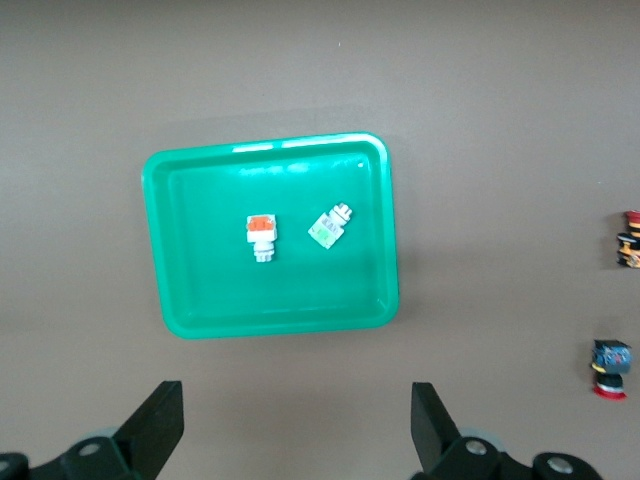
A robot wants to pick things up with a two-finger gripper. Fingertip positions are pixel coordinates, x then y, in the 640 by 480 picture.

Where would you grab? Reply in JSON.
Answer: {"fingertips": [[317, 209], [348, 236]]}

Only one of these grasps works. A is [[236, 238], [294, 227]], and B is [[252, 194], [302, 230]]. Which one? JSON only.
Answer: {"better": "A", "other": "slips"}

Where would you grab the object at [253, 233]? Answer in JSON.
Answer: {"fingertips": [[245, 238], [285, 234]]}

